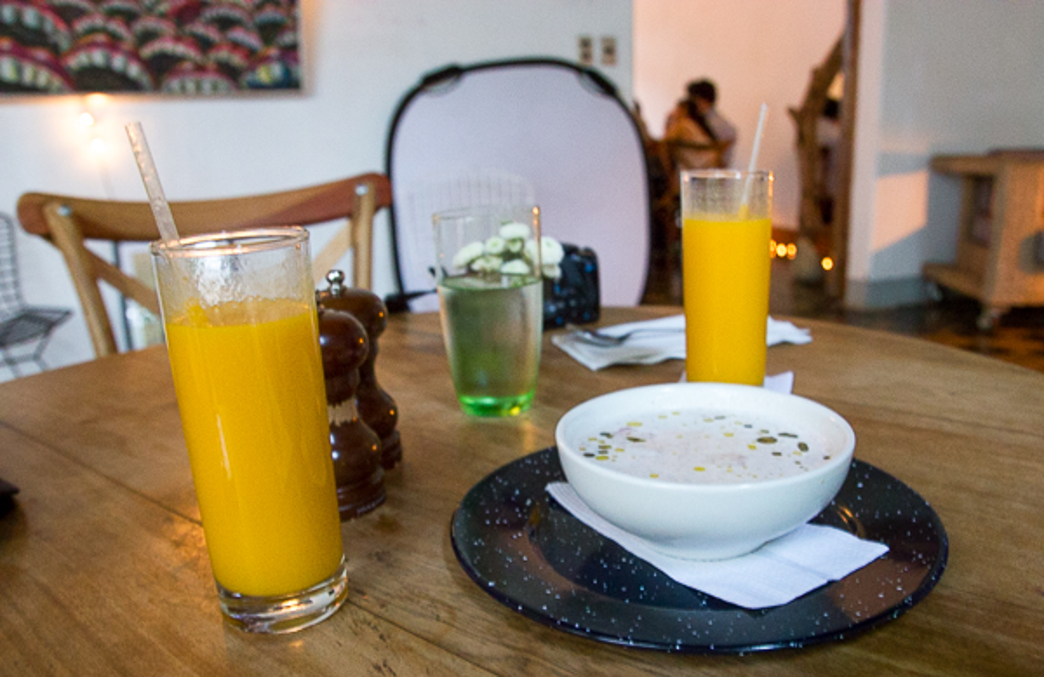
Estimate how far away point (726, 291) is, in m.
0.78
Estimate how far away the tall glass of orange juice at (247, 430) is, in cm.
47.3
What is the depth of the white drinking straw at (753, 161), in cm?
76.3
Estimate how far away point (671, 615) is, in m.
0.49
